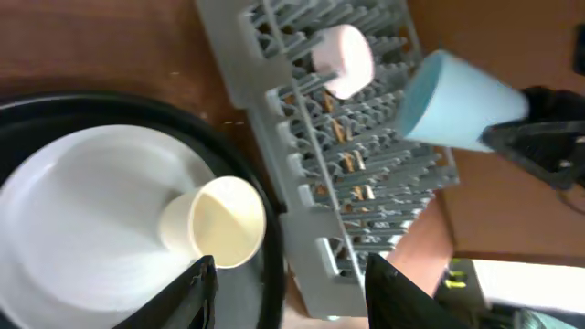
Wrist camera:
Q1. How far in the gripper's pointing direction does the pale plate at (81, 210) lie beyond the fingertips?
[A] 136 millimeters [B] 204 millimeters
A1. A

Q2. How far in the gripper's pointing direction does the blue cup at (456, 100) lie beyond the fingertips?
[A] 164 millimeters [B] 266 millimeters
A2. A

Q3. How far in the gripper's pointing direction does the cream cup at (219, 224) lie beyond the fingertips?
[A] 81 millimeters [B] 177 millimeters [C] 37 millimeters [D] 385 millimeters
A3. B

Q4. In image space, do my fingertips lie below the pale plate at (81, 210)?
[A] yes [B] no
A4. A

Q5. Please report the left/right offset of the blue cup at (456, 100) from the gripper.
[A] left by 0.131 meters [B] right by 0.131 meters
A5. B

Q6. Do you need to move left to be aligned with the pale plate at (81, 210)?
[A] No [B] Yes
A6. B

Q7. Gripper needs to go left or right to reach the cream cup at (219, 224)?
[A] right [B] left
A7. B

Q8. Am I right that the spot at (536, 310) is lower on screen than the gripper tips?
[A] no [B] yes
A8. B

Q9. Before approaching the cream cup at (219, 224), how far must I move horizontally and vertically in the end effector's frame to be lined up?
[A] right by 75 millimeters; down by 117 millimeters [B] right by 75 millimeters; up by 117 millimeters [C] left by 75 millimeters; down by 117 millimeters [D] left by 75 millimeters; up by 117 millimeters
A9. C

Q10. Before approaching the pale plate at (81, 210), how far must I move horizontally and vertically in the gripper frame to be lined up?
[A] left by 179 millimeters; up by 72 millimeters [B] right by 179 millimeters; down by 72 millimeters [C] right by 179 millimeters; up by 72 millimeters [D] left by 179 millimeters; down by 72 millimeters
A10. D

